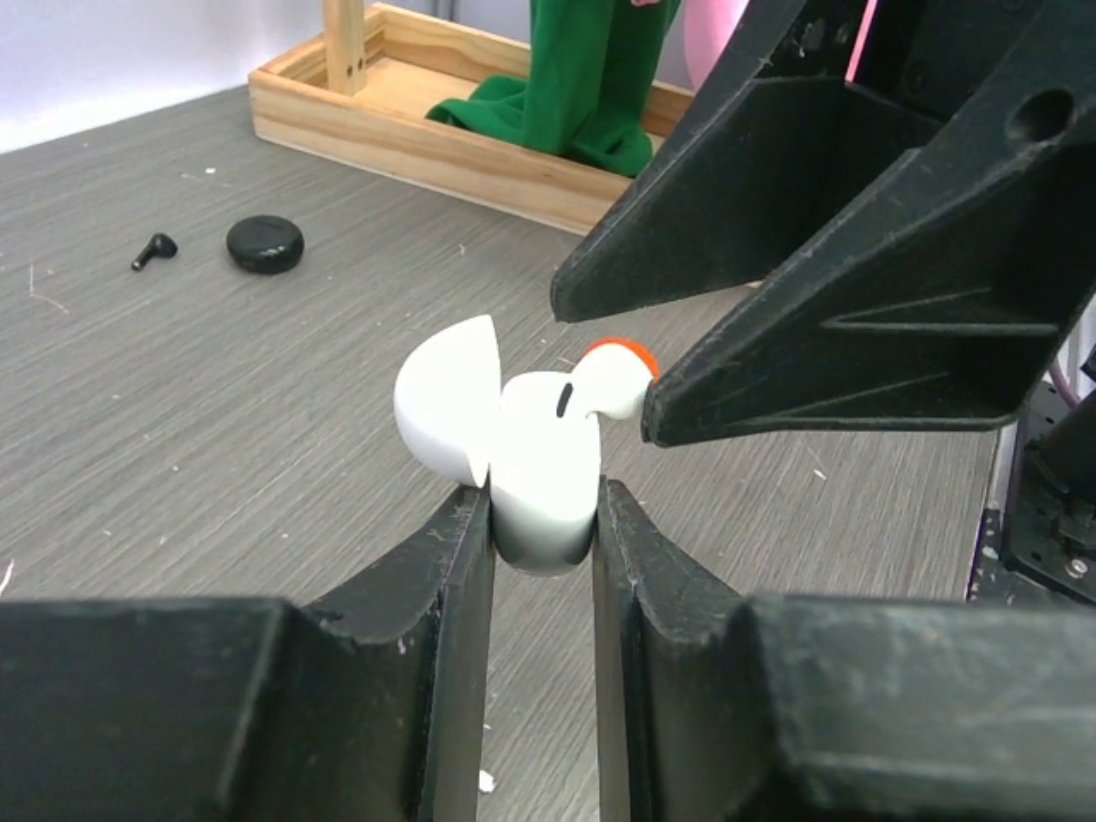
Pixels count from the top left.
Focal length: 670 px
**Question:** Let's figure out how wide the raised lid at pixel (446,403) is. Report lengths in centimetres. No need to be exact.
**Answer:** 2 centimetres

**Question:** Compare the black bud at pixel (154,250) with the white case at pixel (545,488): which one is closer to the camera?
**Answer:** the white case

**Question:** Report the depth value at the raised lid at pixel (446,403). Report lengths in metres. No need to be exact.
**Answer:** 0.12 metres

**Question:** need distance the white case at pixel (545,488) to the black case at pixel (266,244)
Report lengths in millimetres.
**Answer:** 393 millimetres

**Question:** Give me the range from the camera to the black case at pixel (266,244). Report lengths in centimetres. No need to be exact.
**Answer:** 44 centimetres

